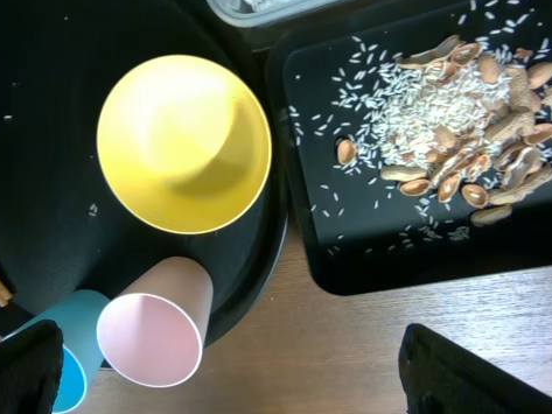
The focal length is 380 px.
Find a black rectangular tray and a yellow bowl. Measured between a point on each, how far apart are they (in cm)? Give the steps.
Black rectangular tray: pixel (550, 234), depth ≈ 27.2 cm
Yellow bowl: pixel (183, 138), depth ≈ 29.6 cm
Difference across the image ≈ 27.8 cm
Depth difference = 29.6 - 27.2 = 2.4 cm
Straight-line distance = sqrt(difference across the image^2 + depth difference^2) = sqrt(27.8^2 + 2.4^2) = 27.9 cm
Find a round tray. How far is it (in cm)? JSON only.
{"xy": [0, 65], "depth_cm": 30.8}
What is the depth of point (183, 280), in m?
0.297
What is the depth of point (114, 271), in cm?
34.9
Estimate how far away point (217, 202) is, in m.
0.297
